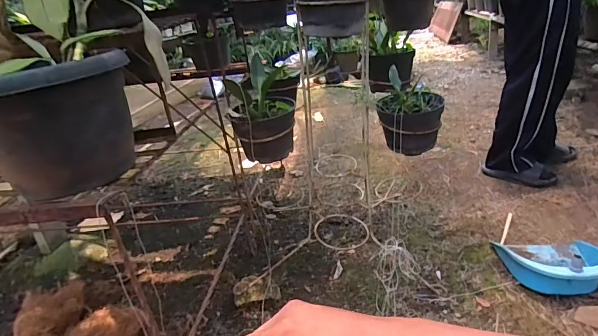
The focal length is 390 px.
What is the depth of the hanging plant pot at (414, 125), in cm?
85.7
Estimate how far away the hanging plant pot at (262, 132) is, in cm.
86.0
